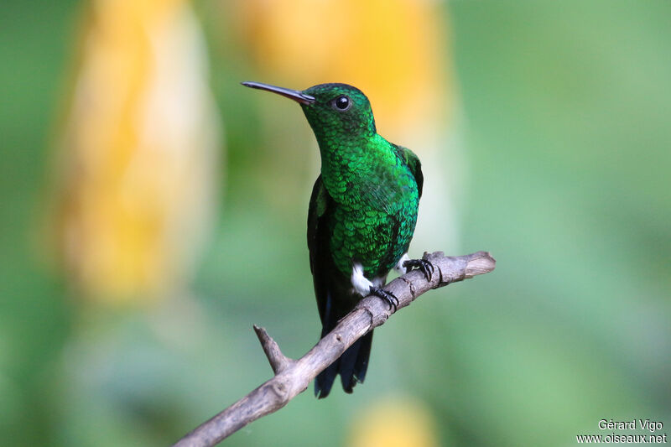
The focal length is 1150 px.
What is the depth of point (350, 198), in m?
0.33
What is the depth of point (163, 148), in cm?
42.8
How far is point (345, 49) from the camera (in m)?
0.41
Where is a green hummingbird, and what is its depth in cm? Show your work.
Location: (356, 213)
Endpoints: (351, 87), (361, 382)
Size in pixels = √((361 - 351)² + (382 - 87)²) = 295 px
Physical size ≈ 8.5 cm
Depth = focal length · physical size / size in pixels = 1150 · 8.5 / 295 = 33.1 cm
